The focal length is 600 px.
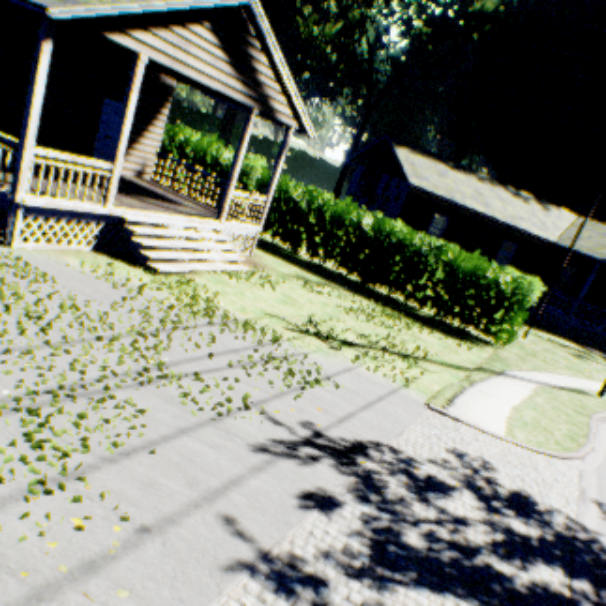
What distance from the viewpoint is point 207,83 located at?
54.4ft

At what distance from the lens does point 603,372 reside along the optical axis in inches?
1015

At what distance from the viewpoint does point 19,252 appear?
42.7 feet

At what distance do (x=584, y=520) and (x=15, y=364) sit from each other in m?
9.29

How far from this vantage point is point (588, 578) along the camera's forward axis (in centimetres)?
781

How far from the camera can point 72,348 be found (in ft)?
30.6

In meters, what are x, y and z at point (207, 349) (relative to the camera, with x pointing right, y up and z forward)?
(-1.79, -0.95, 11.35)

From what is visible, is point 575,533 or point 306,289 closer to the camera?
point 575,533

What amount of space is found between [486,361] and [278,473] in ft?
42.5

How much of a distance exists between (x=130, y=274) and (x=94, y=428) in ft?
24.8

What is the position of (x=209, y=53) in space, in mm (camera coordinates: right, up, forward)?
(-2296, 5966, 16219)

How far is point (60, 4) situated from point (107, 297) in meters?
5.04

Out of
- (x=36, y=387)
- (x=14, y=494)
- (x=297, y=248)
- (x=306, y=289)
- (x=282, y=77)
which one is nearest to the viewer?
(x=14, y=494)

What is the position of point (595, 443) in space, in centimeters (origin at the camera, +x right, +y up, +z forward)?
(751, -364, 1481)

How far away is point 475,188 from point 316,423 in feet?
103

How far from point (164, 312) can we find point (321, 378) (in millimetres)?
3511

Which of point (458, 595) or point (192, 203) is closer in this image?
point (458, 595)

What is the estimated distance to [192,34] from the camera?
50.8 feet

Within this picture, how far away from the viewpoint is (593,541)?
29.7 ft

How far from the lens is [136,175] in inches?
905

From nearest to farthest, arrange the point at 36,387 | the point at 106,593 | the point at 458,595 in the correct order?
the point at 106,593, the point at 458,595, the point at 36,387

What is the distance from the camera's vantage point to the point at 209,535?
6.00m

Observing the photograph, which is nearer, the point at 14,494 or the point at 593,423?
the point at 14,494
